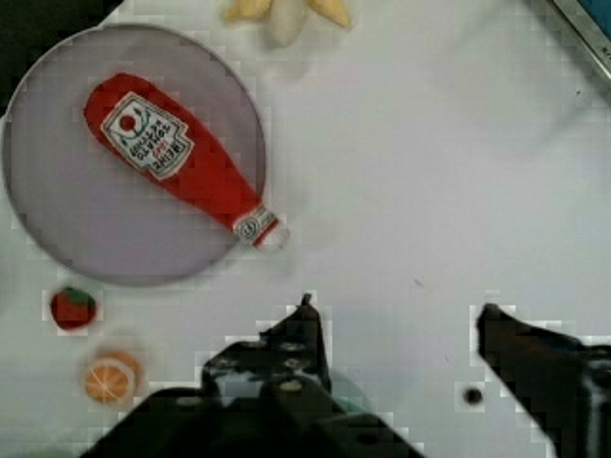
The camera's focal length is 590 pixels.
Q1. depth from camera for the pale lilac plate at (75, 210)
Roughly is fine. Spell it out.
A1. fifty-six centimetres

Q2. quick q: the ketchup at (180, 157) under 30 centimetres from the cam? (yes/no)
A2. no

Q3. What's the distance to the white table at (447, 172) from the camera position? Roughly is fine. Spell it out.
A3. fifty-nine centimetres

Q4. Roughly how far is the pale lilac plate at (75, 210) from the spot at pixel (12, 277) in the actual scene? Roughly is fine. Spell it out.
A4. nine centimetres

